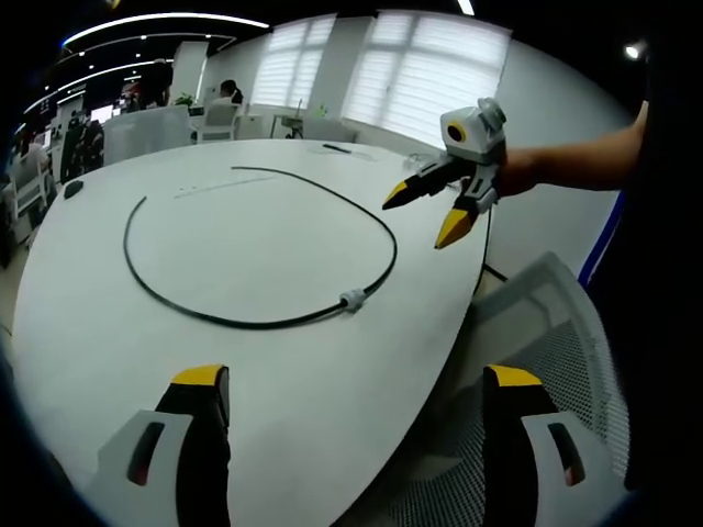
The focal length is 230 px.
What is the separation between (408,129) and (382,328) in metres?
2.692

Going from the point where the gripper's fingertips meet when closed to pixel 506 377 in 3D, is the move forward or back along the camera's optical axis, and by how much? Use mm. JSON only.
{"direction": "back", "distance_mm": 37}

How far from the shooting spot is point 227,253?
302mm

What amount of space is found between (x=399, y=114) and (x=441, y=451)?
2933mm

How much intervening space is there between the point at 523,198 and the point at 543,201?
221 mm

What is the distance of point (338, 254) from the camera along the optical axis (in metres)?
0.377

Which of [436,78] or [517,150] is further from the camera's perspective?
[436,78]

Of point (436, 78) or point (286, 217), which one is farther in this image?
point (436, 78)

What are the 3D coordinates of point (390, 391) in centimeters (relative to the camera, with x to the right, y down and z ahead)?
(3.6, 12.6, 20.8)

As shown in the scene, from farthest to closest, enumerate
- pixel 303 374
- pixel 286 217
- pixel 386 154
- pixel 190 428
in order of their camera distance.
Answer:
pixel 386 154, pixel 286 217, pixel 303 374, pixel 190 428

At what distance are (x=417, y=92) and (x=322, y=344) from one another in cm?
284.5

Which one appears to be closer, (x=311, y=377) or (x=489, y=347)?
(x=311, y=377)

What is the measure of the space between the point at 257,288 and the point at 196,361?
12.3 centimetres

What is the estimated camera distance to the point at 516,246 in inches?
78.45

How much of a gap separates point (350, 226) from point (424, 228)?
21.7 cm

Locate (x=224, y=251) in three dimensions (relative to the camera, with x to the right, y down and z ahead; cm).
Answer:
(-19.1, -2.1, 30.3)

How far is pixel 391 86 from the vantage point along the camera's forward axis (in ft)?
7.145

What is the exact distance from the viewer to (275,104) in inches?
131.58

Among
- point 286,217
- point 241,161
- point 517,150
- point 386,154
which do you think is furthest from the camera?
point 386,154

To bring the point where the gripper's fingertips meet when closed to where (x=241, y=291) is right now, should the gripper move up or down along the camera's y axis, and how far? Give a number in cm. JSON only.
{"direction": "up", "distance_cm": 2.8}

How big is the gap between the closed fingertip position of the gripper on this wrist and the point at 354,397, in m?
0.102

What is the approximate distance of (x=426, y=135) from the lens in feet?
7.279

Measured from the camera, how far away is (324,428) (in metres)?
0.162

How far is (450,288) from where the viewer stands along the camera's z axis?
386mm

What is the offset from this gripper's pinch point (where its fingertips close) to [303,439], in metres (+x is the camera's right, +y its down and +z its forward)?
(-0.046, 0.084, 0.034)

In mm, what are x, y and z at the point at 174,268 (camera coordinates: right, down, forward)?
(-245, 3, 246)

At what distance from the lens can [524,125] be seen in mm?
1496
